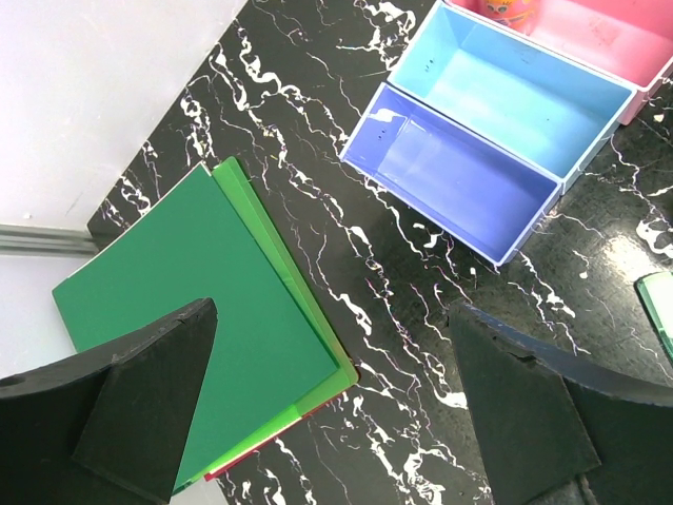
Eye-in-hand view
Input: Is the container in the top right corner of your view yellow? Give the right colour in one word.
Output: Pink
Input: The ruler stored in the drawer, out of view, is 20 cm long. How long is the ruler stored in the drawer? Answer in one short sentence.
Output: The ruler is 20 cm long.
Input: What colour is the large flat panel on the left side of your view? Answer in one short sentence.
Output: The large flat panel is green.
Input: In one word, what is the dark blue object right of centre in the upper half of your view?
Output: Bin
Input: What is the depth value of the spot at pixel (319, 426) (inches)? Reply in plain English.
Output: The depth of the spot at pixel (319, 426) is 17.6 inches.
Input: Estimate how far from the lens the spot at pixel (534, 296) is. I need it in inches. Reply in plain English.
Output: The spot at pixel (534, 296) is at a depth of 14.1 inches.
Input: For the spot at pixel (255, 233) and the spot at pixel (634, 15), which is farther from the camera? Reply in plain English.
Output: Ranking the spot at pixel (255, 233) and the spot at pixel (634, 15) by depth, the farther comes out as the spot at pixel (255, 233).
